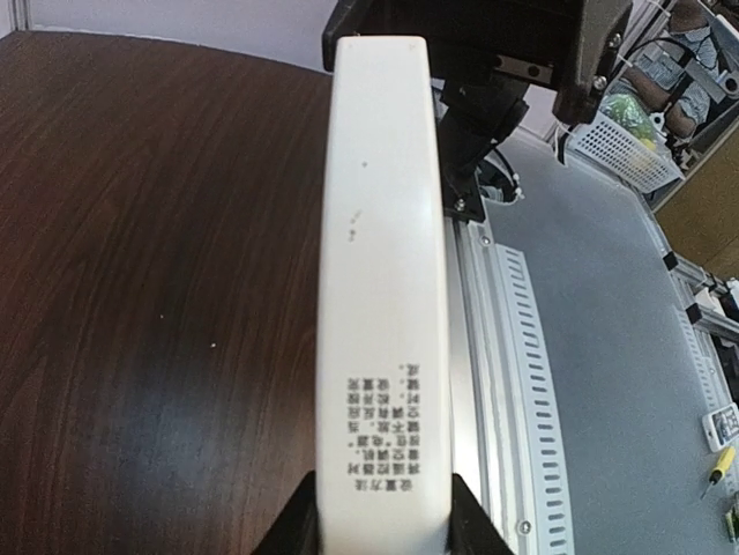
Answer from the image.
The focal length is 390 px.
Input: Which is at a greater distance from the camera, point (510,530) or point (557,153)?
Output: point (557,153)
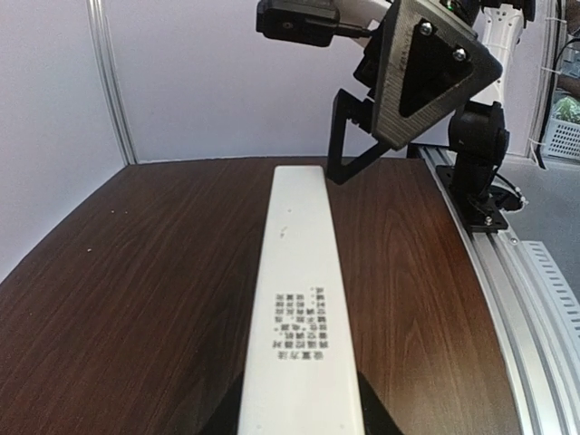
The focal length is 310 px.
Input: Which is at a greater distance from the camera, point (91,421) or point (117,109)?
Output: point (117,109)
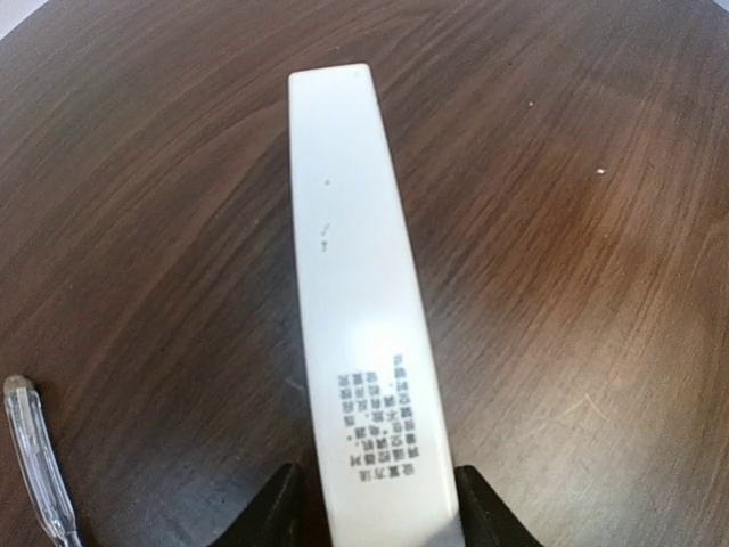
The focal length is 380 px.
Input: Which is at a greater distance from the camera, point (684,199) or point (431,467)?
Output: point (684,199)
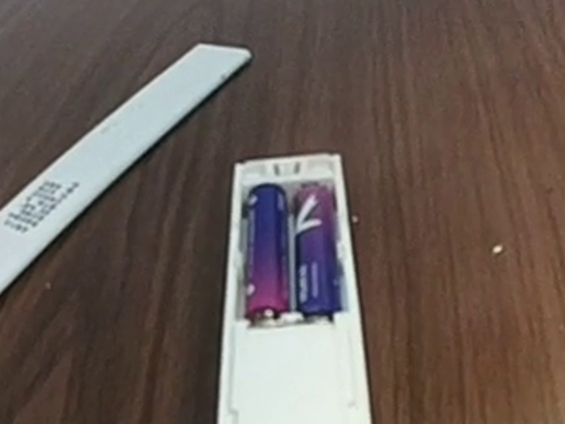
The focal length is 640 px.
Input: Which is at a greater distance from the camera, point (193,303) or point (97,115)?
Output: point (97,115)
